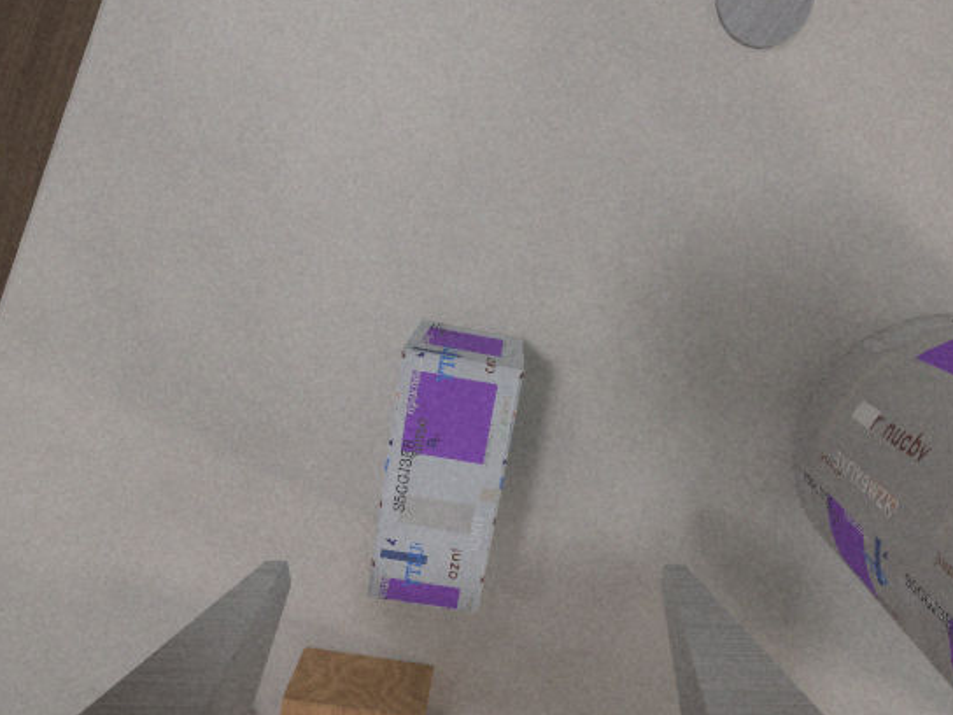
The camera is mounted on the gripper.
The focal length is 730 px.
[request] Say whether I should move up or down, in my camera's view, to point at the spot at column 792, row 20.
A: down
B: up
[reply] B
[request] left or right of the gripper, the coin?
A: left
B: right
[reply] B
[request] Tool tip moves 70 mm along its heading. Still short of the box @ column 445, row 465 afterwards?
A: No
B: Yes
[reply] A
